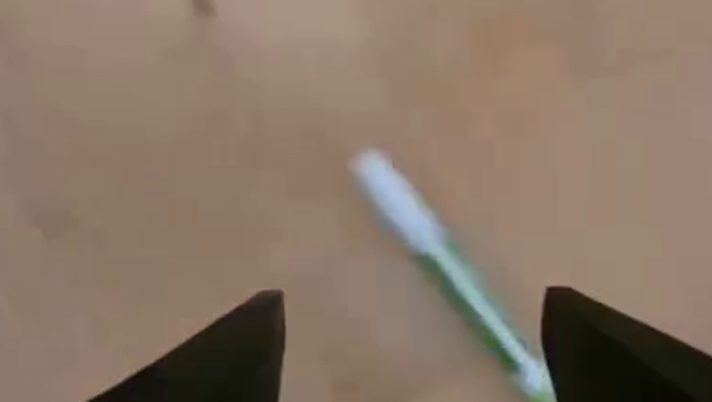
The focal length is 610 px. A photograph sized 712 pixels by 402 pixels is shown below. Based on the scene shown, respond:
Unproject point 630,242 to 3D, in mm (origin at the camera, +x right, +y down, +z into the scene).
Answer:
(80, 12, 177)

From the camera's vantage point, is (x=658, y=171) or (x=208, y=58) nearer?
(x=208, y=58)

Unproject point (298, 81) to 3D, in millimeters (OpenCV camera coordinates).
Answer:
(-14, -29, 148)

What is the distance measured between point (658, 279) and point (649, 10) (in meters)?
0.08

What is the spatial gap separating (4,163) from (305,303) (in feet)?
0.26

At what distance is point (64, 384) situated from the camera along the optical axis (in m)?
0.15

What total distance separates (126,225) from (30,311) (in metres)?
0.03

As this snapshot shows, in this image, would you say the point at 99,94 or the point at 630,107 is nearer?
the point at 99,94

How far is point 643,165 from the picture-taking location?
0.17 metres

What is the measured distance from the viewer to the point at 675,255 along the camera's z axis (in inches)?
7.15

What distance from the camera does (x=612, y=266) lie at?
178 mm

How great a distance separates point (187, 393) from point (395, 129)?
102mm

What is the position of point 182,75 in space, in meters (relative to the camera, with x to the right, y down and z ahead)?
(-0.041, -0.029, 0.142)

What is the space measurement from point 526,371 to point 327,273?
6.8 cm

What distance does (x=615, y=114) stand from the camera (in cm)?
16.8

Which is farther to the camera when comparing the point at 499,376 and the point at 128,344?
the point at 499,376

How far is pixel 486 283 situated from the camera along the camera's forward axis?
17.0 cm

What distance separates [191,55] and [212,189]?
0.106 feet

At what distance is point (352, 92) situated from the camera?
15.2 centimetres

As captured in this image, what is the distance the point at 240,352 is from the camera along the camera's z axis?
7.8cm

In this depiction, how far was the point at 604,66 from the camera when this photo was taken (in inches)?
6.49
